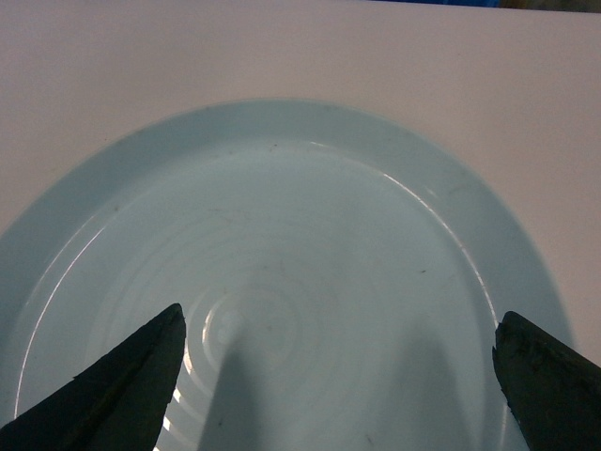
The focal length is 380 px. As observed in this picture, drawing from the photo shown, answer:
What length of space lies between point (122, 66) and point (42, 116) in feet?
0.16

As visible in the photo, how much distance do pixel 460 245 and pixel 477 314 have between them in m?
0.03

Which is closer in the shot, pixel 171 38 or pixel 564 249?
pixel 564 249

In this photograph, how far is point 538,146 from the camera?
16.0 centimetres

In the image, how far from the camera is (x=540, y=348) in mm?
82

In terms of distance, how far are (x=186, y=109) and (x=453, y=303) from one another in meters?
0.14

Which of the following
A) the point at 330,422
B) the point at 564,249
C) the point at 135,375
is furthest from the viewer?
the point at 564,249

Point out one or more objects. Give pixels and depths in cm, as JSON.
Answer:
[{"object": "tray", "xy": [283, 215], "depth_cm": 14.6}]

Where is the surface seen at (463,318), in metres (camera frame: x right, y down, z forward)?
(0.051, 0.027, 0.123)

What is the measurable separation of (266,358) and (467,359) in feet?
0.21

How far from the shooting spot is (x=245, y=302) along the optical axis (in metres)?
0.13

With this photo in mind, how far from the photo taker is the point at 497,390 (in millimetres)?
112

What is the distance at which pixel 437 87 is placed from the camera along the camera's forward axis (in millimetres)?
181

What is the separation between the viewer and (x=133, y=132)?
0.17m

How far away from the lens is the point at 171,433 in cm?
11.1

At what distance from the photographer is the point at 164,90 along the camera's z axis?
189 mm

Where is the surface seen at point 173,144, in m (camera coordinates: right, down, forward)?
(-0.059, -0.040, 0.167)

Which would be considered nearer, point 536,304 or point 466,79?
point 536,304
